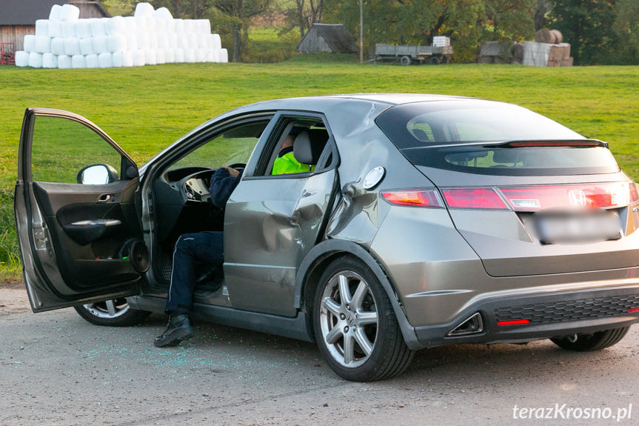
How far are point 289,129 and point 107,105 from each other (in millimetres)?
29298

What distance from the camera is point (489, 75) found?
4272 centimetres

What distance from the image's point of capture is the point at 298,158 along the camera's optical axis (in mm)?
5223

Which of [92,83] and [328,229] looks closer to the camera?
[328,229]

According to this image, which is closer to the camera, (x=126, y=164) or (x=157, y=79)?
(x=126, y=164)

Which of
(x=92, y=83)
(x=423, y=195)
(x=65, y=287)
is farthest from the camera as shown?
(x=92, y=83)

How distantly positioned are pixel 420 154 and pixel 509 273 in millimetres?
793

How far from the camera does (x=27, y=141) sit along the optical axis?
5.38 metres

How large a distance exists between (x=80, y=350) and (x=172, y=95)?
107 feet

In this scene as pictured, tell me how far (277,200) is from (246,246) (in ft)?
1.34

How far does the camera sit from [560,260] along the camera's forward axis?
4.32 m

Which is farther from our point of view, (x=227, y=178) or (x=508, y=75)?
(x=508, y=75)

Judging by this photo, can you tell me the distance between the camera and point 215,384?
4918 millimetres

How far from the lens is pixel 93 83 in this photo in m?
41.8

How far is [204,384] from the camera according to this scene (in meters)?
4.91

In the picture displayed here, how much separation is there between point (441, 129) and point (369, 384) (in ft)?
4.88

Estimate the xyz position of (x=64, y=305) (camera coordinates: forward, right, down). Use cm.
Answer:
(550, -165, 60)

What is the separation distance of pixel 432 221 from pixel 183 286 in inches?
84.1

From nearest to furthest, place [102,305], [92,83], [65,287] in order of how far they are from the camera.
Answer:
[65,287] < [102,305] < [92,83]

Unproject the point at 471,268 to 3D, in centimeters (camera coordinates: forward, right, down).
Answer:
(425, 76, 28)

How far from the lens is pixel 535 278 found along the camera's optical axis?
4.30 metres

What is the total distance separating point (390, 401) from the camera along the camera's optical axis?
14.6 feet

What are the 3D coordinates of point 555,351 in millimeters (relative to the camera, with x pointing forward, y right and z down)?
(5457, 1516, 889)
